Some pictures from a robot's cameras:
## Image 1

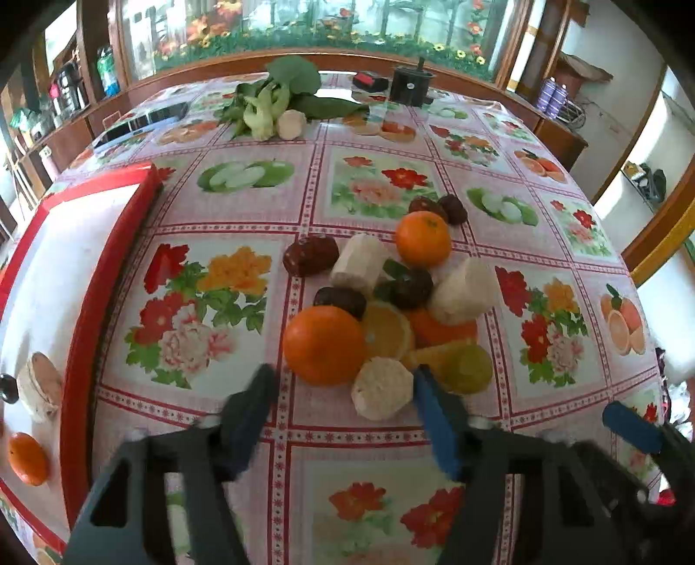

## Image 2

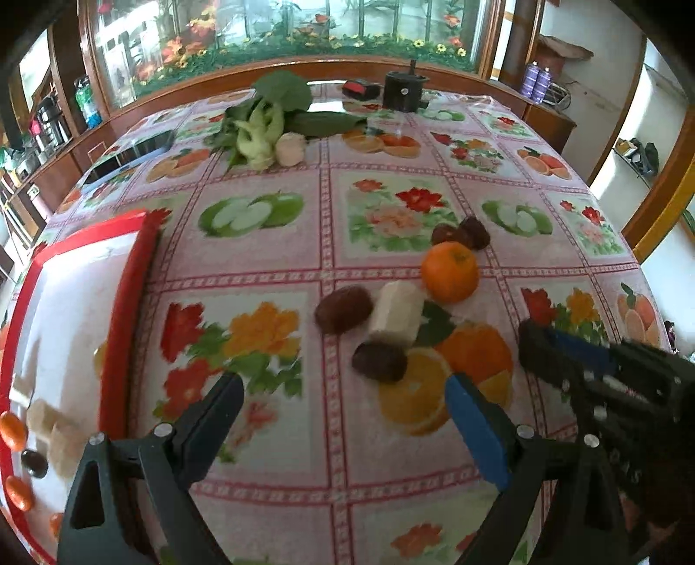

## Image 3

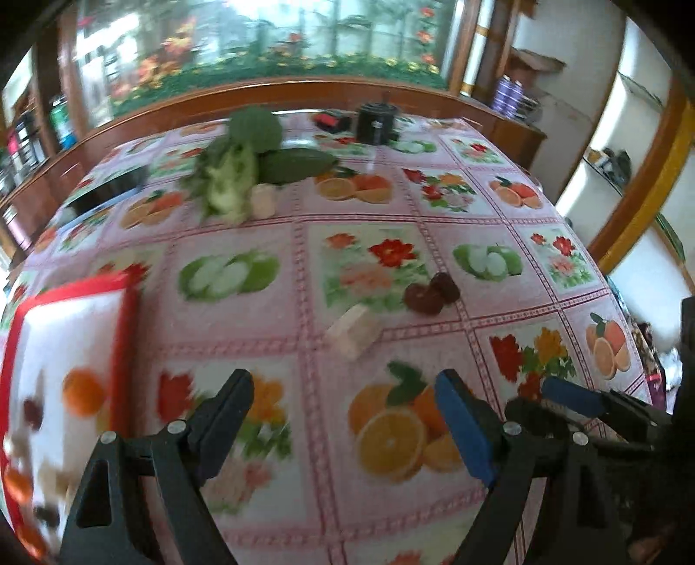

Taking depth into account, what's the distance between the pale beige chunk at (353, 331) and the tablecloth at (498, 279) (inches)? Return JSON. {"value_in": 6.3}
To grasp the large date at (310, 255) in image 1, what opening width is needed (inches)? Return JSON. {"value_in": 0.8}
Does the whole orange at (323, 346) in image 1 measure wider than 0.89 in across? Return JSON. {"value": true}
